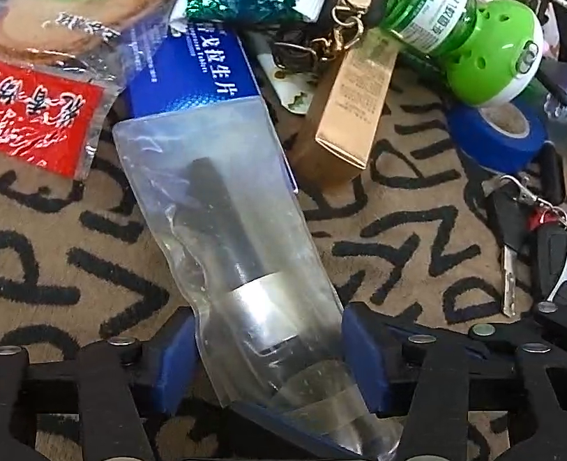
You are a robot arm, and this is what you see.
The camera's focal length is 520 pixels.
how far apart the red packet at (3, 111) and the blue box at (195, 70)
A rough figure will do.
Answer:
8 cm
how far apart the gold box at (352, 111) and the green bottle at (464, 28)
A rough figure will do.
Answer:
8 cm
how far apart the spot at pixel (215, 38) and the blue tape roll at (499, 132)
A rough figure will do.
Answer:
16 cm
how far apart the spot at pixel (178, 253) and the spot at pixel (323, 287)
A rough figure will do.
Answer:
4 cm
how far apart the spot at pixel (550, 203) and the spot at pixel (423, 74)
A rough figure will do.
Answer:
10 cm
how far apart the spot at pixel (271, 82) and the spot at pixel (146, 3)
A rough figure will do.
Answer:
7 cm
